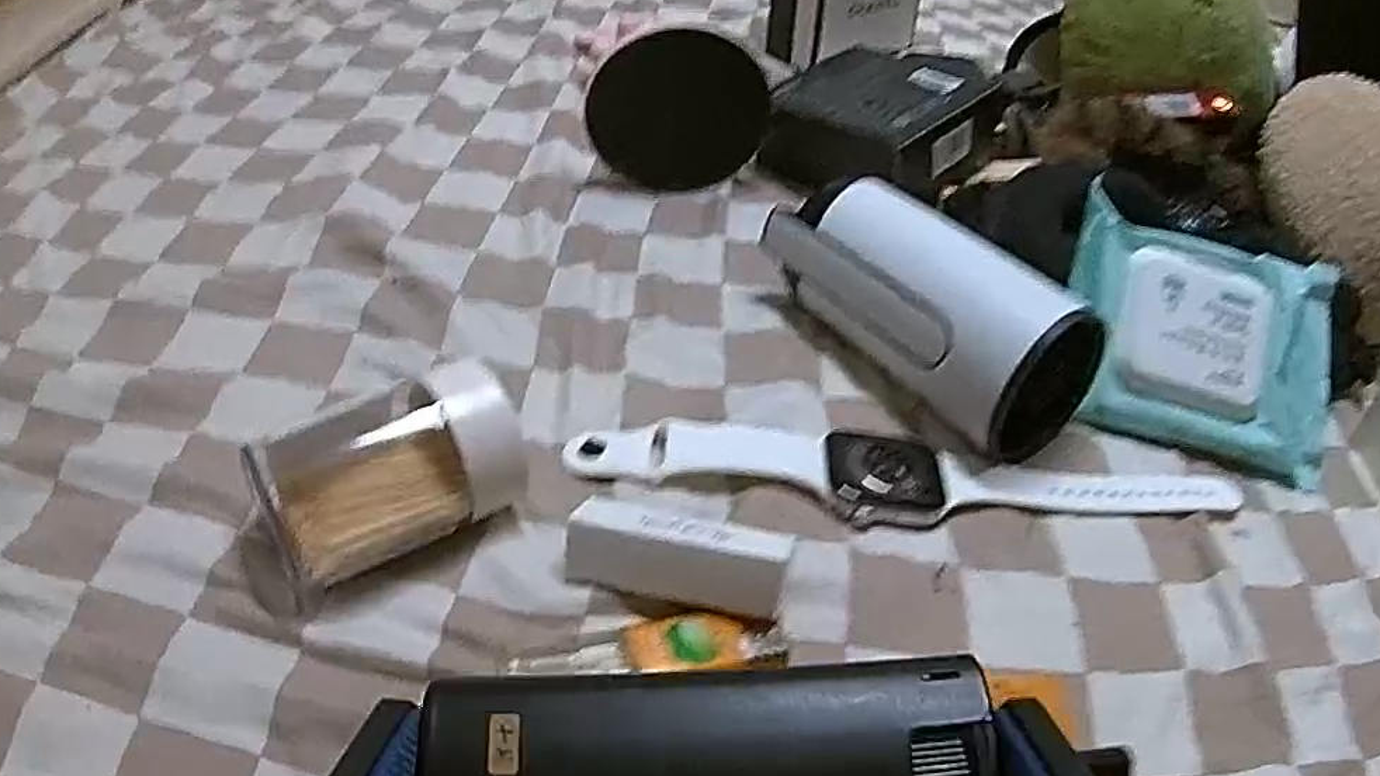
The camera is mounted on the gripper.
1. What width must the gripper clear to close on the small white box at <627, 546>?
To fit around the small white box at <627, 546>, the fingers should spread 2.5 centimeters.
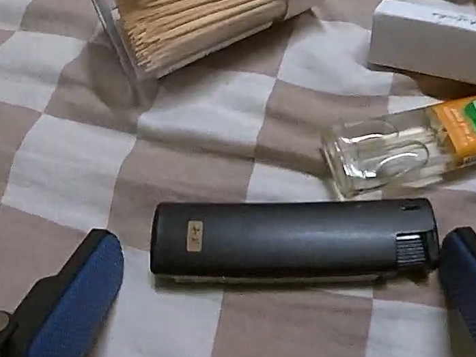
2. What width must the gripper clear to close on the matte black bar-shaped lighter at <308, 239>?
To fit around the matte black bar-shaped lighter at <308, 239>, the fingers should spread 2.1 centimeters.
